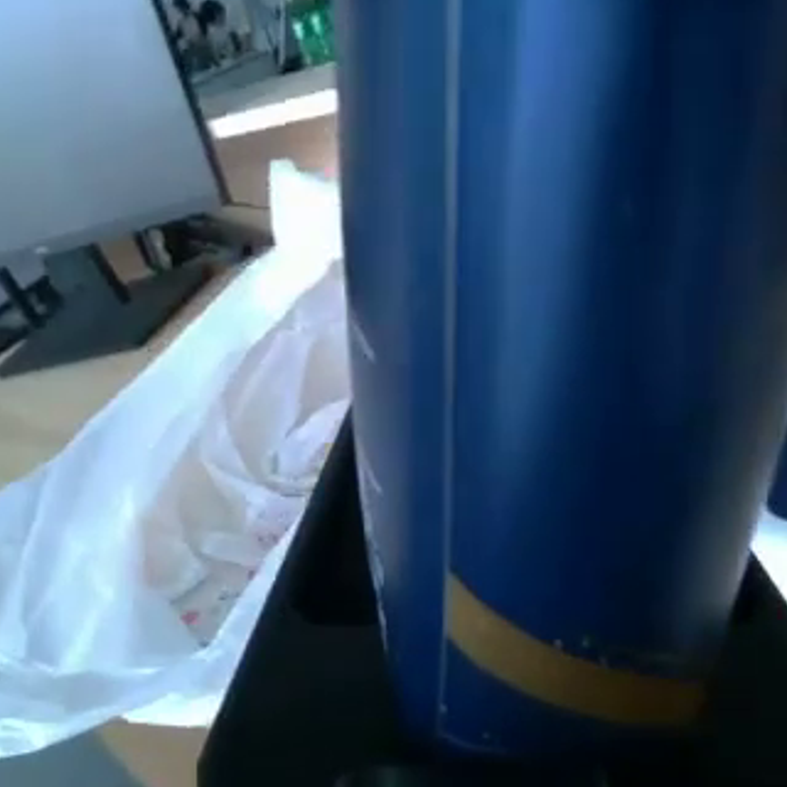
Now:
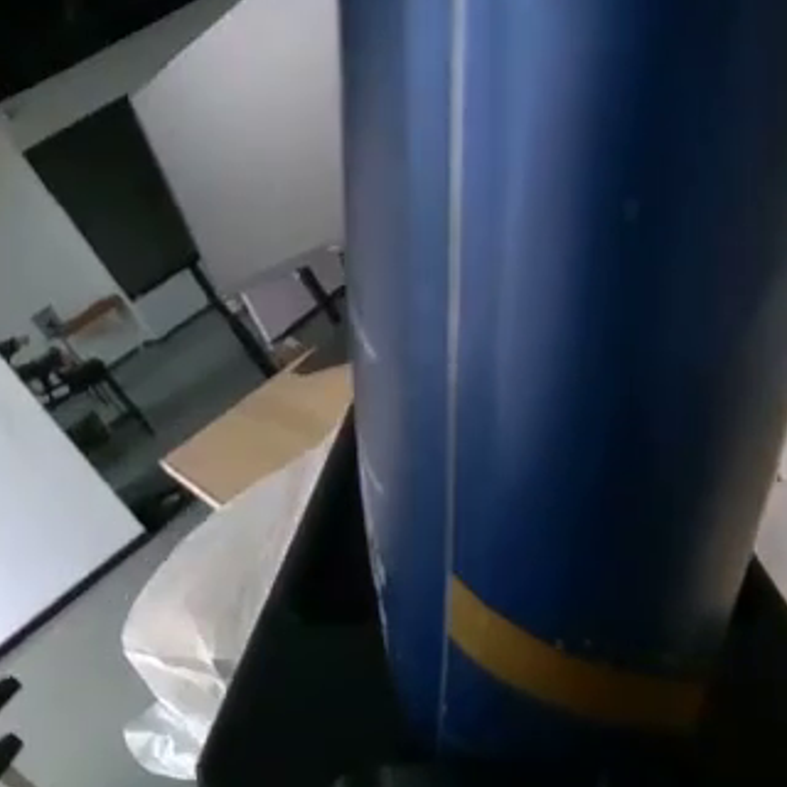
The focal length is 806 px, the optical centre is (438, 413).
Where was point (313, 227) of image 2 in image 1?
[16, 225]
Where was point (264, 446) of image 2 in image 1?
out of view
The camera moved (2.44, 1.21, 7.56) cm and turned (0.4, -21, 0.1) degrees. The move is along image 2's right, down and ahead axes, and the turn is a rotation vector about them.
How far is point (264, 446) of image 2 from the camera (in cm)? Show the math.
In image 1: out of view, so can't triangulate
Estimated depth ≈ 81.7 cm
